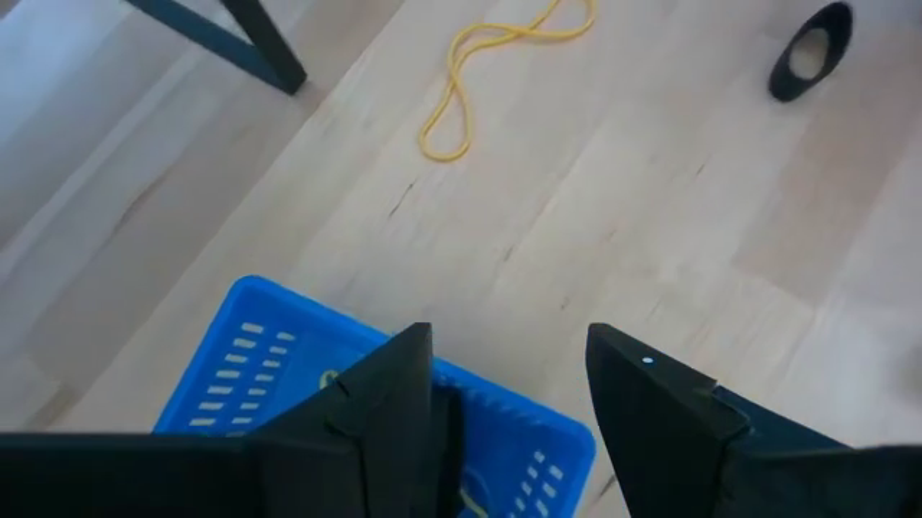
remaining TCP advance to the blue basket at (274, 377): 96 mm
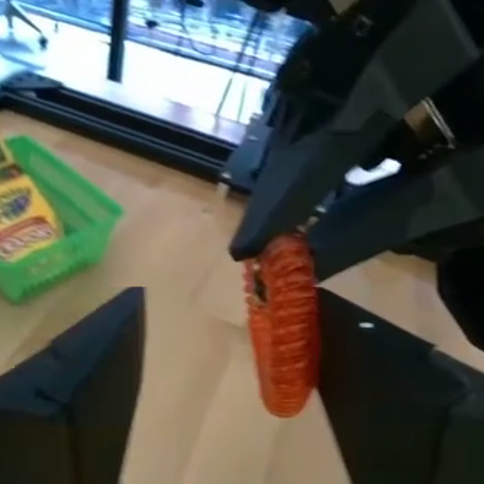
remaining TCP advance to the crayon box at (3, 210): 275 mm
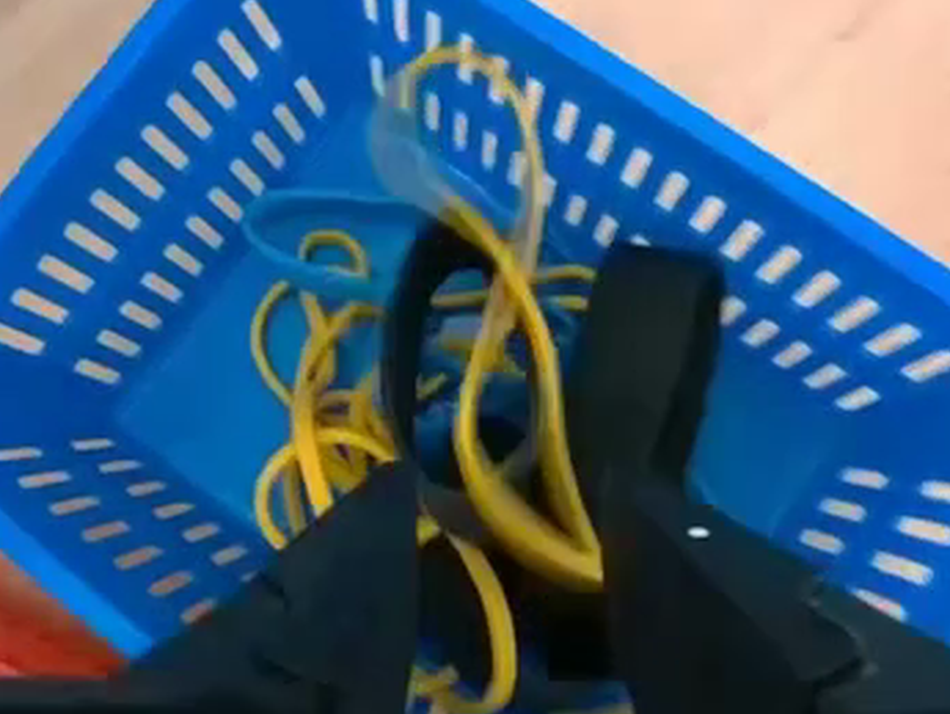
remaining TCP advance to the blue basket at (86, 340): 63 mm
